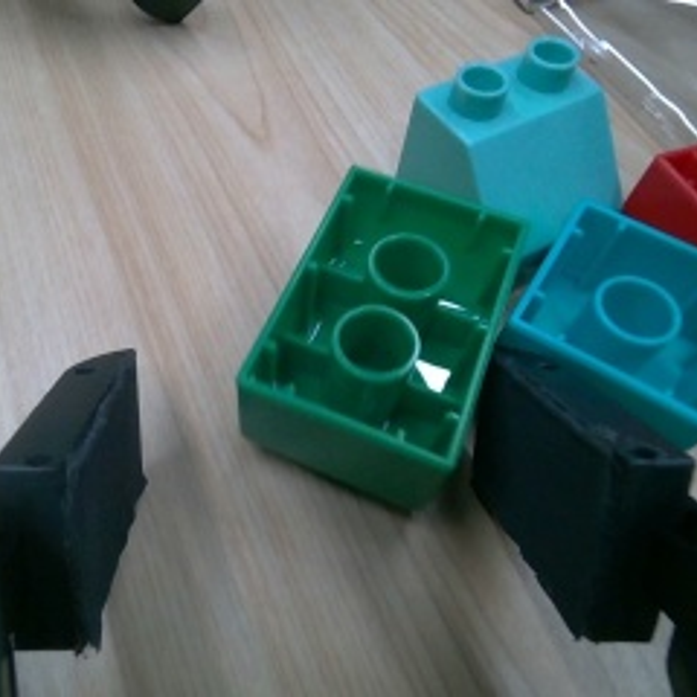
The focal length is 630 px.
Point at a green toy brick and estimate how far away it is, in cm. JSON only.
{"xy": [393, 338], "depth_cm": 8.6}
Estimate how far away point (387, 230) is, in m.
0.108
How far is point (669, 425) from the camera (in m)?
0.089
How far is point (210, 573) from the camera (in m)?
0.098
